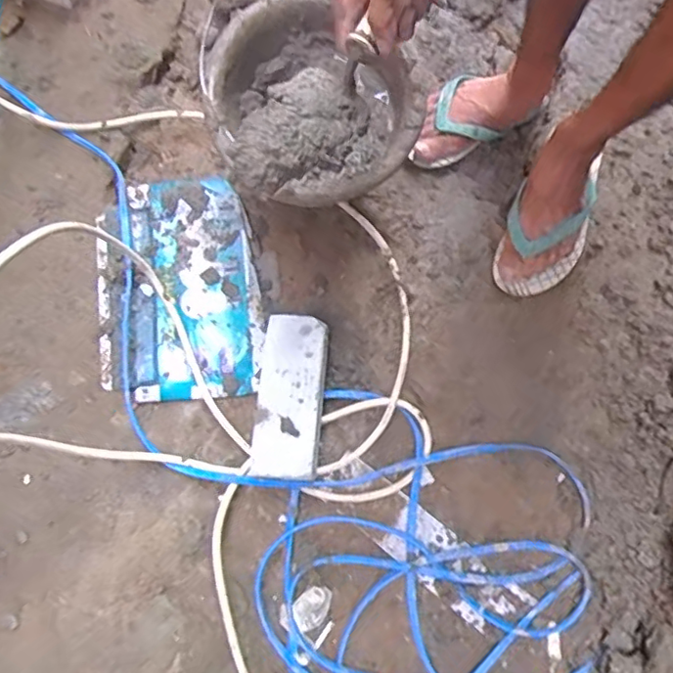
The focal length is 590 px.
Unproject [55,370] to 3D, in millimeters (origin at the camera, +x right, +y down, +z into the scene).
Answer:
(-363, 44, 763)

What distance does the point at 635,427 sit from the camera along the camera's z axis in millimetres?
754

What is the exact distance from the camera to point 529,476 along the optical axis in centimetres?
74.9

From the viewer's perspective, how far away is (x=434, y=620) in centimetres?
71.5

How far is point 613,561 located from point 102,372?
68.6 centimetres

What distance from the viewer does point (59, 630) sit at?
71.2cm

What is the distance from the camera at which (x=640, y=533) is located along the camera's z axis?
72.2cm

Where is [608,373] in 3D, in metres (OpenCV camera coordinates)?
(0.357, 0.048, 0.775)

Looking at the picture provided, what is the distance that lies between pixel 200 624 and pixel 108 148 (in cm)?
65.1

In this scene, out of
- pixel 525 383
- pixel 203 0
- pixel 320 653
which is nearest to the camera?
pixel 320 653

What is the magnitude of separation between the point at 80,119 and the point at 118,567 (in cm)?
60.1

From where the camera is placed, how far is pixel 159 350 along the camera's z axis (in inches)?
30.55

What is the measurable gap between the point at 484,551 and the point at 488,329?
0.934 feet

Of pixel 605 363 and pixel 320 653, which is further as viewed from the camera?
pixel 605 363

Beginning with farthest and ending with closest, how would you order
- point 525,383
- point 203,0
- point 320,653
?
point 203,0 → point 525,383 → point 320,653

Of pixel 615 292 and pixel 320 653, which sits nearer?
pixel 320 653

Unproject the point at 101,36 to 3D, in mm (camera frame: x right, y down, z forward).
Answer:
(-340, -433, 856)

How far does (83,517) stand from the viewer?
2.438 ft

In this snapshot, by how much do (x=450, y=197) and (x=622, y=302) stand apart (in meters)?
0.275

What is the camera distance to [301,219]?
85.1 centimetres

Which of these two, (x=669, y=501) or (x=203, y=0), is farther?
(x=203, y=0)

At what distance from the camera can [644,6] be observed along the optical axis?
878mm

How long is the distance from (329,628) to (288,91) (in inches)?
23.99
